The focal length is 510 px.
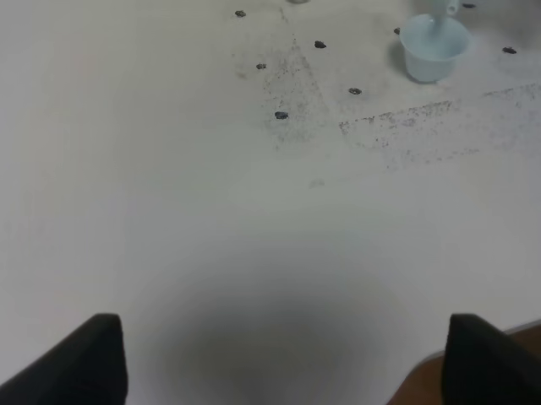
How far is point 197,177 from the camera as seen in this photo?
1.309 ft

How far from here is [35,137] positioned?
1.391 feet

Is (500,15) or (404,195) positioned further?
(500,15)

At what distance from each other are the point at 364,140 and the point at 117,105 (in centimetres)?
21.2

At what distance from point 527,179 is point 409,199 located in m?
0.091

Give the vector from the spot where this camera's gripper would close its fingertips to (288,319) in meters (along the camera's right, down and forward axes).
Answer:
(0.005, 0.044, 0.211)

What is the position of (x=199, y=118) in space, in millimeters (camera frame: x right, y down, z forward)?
(-63, -74, 432)

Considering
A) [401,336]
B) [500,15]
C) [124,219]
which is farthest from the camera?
[500,15]

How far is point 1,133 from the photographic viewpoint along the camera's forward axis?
42.7 cm

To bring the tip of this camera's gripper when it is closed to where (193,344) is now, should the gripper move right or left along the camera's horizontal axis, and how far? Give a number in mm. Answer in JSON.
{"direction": "left", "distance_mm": 55}

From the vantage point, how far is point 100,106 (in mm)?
442

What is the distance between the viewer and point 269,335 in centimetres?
32.9

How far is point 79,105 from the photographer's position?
44.4 cm

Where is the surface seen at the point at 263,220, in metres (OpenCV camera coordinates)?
(-0.009, 0.011, 0.376)

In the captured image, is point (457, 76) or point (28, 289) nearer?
point (28, 289)

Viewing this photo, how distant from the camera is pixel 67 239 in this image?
1.214 ft

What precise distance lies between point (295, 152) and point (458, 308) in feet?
0.551

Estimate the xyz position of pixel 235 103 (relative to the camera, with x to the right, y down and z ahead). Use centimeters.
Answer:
(-3.4, -8.8, 44.1)

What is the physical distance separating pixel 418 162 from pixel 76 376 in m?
0.344

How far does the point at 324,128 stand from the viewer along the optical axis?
1.389ft

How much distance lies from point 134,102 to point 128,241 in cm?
13.8

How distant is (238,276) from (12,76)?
291mm

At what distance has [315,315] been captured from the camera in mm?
336

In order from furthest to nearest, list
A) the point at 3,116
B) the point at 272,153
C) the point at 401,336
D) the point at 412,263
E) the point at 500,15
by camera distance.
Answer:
the point at 500,15
the point at 3,116
the point at 272,153
the point at 412,263
the point at 401,336

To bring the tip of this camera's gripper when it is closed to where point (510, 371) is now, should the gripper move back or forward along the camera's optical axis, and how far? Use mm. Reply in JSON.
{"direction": "back", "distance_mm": 27}

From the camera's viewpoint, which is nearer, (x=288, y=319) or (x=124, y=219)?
(x=288, y=319)

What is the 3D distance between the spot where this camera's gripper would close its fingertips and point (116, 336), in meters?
0.040
